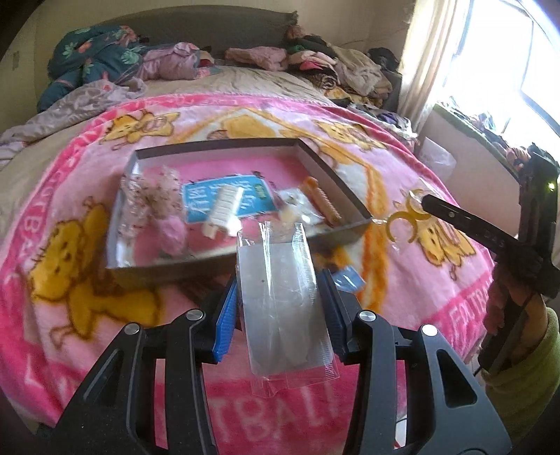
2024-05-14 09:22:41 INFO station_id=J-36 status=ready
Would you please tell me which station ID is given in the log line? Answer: The station ID is J-36.
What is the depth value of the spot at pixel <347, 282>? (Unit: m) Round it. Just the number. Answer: 0.22
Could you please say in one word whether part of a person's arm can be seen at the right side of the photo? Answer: Yes
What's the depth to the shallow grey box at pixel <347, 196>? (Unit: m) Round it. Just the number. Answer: 0.30
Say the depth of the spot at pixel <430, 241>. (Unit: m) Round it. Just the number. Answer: 0.32
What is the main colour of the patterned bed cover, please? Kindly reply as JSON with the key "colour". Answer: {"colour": "pink"}
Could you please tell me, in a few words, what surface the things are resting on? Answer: A bed with a floral cover
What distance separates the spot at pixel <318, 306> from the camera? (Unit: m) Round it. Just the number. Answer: 0.10
